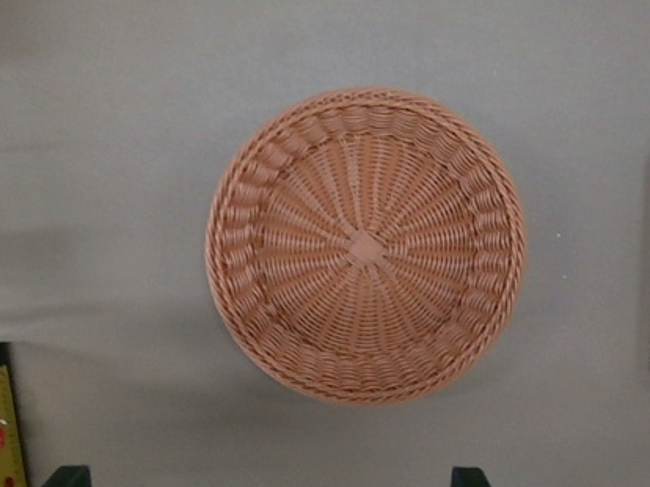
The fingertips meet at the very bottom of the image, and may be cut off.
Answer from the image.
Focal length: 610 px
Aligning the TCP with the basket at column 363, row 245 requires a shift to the right.
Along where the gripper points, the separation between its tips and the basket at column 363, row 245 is 17 in.
